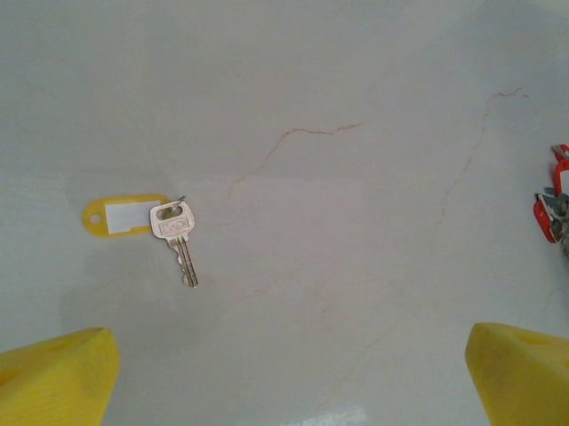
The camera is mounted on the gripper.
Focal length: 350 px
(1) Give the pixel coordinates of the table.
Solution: (356, 89)
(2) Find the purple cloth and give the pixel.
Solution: Can't see any purple cloth.
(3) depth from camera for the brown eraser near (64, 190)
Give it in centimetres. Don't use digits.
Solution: Not in frame.
